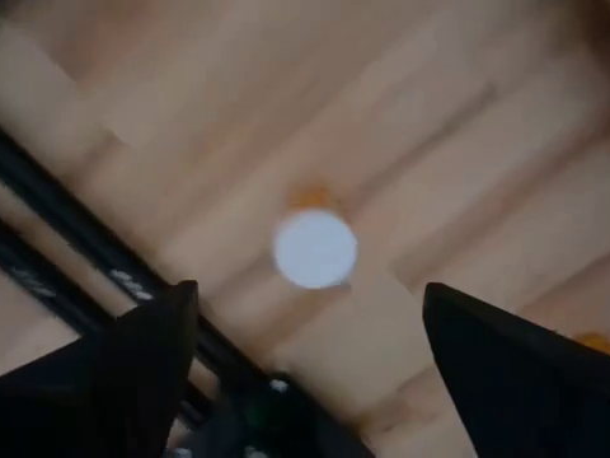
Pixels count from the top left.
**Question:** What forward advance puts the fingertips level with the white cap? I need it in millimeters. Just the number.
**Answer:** 109

